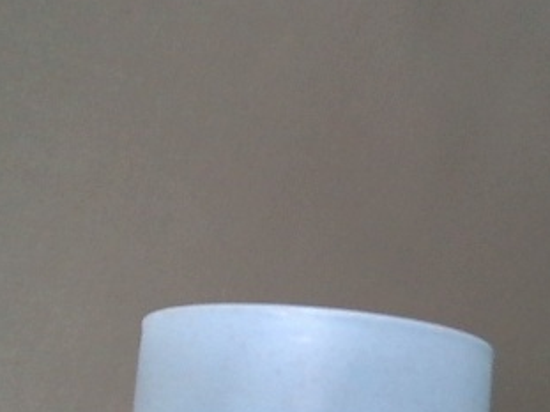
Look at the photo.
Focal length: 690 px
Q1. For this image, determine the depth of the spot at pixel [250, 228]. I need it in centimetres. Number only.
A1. 52.7

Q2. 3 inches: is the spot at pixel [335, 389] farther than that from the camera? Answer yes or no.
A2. yes

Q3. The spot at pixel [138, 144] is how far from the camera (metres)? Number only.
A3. 0.524

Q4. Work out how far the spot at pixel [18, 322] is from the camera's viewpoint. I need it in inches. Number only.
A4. 21.2

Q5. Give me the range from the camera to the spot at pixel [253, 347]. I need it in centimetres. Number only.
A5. 11.1

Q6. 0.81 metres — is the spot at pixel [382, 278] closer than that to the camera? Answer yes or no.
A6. yes

